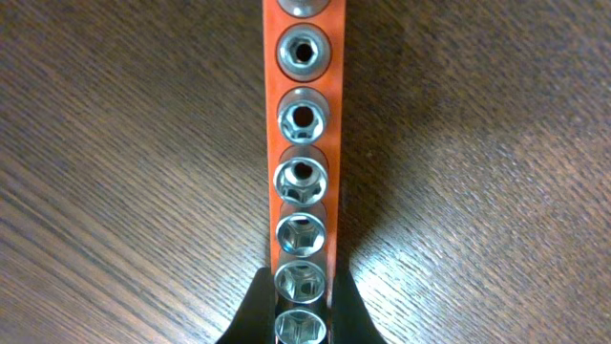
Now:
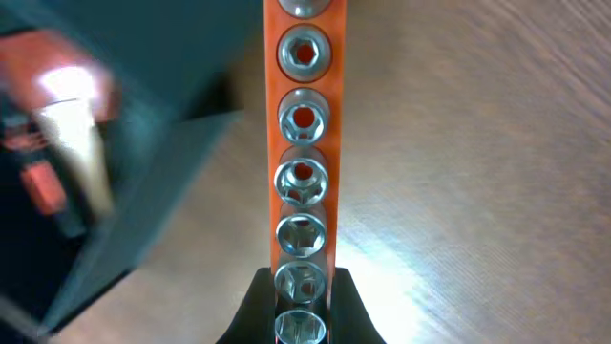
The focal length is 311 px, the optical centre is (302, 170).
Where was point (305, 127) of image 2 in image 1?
moved
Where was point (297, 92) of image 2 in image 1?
moved
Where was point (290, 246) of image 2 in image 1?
moved
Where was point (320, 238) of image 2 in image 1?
moved
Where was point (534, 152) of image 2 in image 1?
[606, 210]
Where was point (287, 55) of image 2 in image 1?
moved
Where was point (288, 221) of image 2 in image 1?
moved
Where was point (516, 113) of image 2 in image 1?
[575, 120]
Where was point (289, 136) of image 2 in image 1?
moved
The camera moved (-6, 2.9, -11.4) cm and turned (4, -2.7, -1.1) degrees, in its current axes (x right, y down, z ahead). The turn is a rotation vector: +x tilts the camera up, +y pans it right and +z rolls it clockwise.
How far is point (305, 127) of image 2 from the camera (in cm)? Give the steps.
Match in image 1: it moved, so can't triangulate
Estimated depth ≈ 7.1 cm
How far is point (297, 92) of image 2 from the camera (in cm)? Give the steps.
Match in image 1: it moved, so can't triangulate
Estimated depth ≈ 7.0 cm
